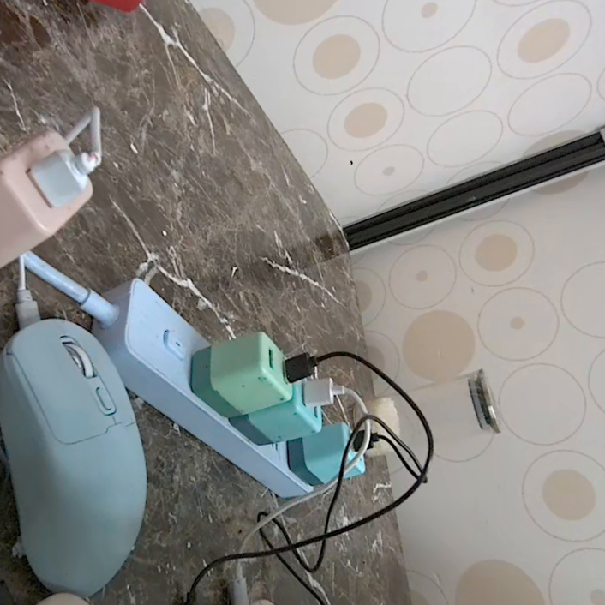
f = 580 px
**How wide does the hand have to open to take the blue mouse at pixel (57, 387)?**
2.1 in

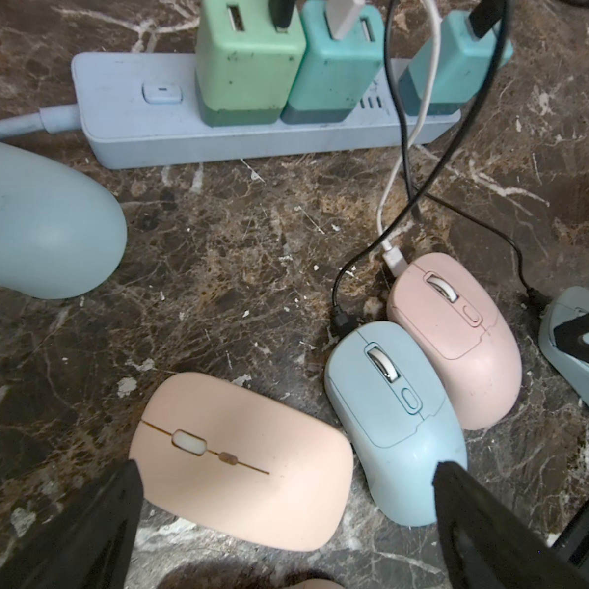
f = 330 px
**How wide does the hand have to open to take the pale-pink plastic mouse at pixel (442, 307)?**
2.0 in

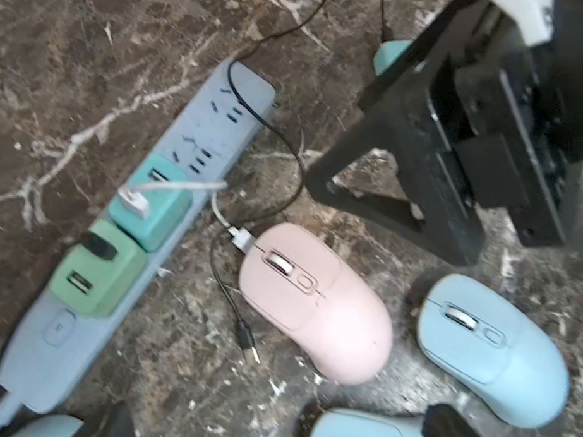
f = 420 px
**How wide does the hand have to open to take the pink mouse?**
2.1 in

